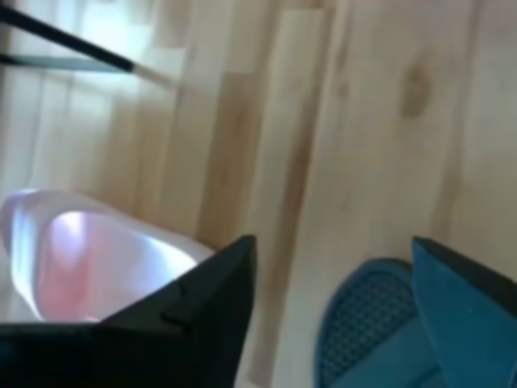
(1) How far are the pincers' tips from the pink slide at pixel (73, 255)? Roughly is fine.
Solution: Approx. 33 cm.
